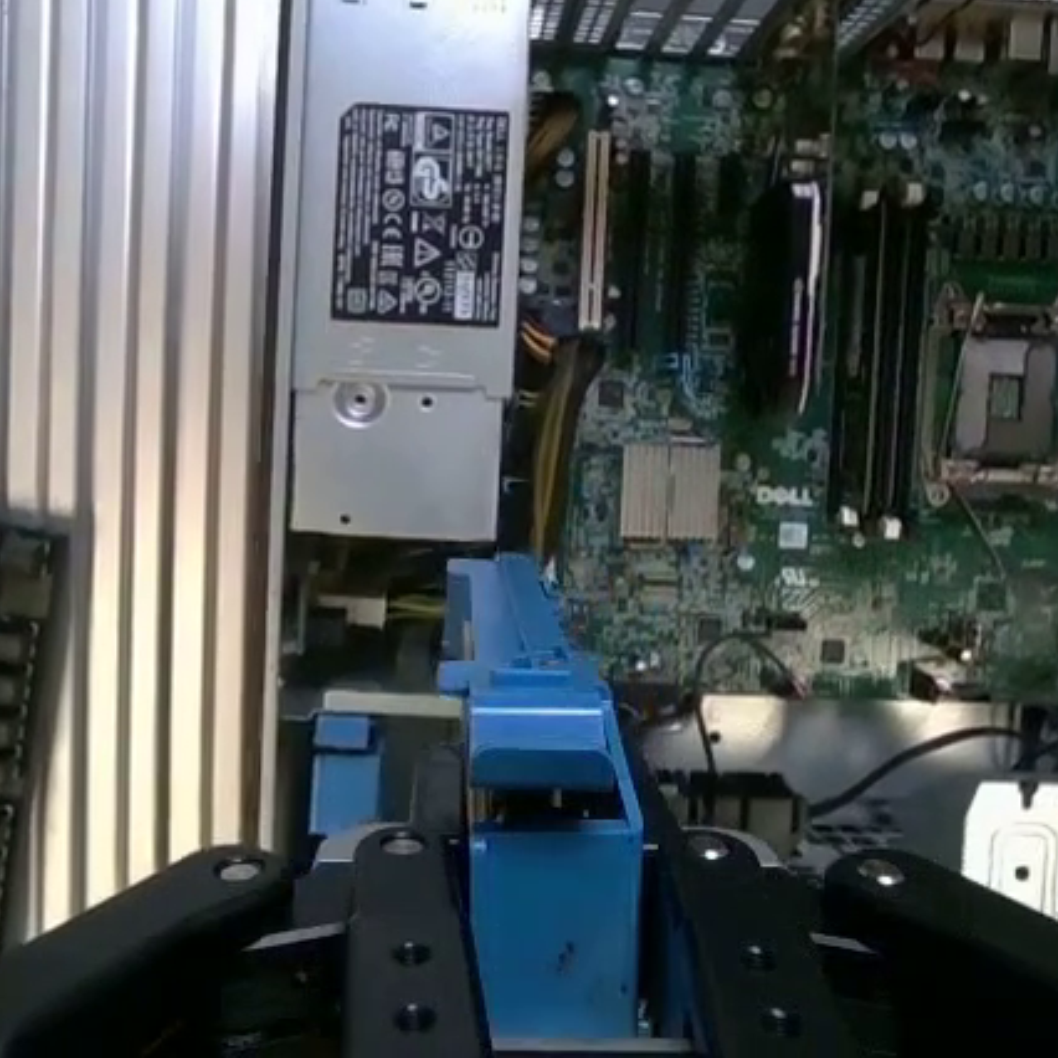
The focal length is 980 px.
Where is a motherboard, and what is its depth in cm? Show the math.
Position in the image: (887, 294)
Opposite edges: (869, 60), (869, 696)
Size in pixels = 696 - 60 = 636 px
Physical size ≈ 29.1 cm
Distance from the camera = focal length × physical size / size in pixels = 980 × 29.1 / 636 = 44.8 cm
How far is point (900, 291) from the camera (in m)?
0.438
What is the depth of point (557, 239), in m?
0.438
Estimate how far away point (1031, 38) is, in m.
0.416
